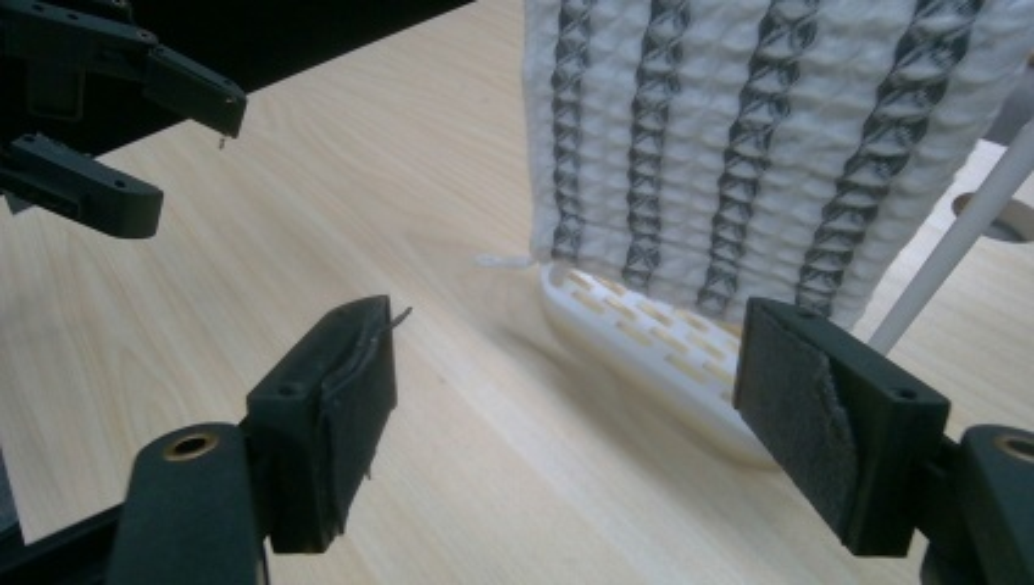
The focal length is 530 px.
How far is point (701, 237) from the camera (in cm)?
20.5
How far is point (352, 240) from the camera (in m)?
0.36
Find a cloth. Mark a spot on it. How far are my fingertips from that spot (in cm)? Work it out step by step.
Where the fingertips would meet: pixel (558, 323), depth ≈ 11.2 cm
Cloth: pixel (754, 127), depth ≈ 15.8 cm
Forward = object depth - fingertip depth = 15.8 - 11.2 = 4.6 cm
Right of the fingertips ≈ 6.2 cm
Down from the fingertips ≈ -5.6 cm
Straight-line distance = √(forward² + right² + down²) = √(4.6² + 6.2² + (-5.6)²) = 9.5 cm
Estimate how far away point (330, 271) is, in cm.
34.2
